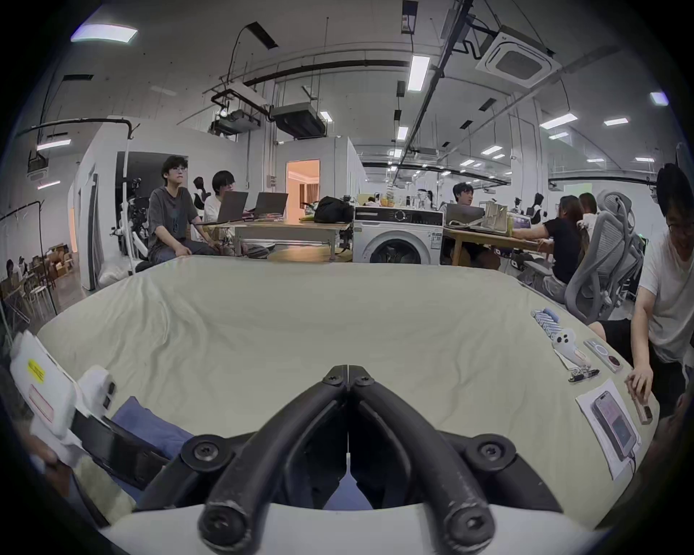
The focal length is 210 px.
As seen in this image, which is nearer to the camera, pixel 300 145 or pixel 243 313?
pixel 243 313

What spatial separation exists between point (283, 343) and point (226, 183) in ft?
5.818

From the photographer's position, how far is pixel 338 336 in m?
0.415

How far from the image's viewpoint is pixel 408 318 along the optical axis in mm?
489

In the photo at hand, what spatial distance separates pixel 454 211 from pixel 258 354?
1662mm

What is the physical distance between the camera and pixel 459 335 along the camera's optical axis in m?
0.407

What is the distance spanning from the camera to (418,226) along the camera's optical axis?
4.056 ft

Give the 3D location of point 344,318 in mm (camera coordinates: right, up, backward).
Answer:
(-5, -96, -486)

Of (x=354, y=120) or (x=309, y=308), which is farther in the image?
(x=354, y=120)

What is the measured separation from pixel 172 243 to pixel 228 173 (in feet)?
2.647

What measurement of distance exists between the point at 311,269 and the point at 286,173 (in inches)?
241.86

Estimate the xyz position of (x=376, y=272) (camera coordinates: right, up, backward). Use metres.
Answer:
(0.126, 0.023, -0.870)

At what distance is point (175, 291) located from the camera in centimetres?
57.0

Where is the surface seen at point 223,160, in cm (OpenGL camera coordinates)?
(-343.6, 327.2, -443.3)

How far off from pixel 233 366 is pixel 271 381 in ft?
0.270

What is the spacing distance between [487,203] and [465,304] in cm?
111.7

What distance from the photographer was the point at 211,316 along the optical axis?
0.450m

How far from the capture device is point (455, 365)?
1.045ft

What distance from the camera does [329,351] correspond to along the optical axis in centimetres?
36.8

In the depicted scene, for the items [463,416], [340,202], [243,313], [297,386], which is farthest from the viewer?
[340,202]

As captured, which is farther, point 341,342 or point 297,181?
point 297,181

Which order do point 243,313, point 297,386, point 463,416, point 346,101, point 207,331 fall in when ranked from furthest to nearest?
point 346,101, point 243,313, point 207,331, point 297,386, point 463,416

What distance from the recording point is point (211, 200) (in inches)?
60.14
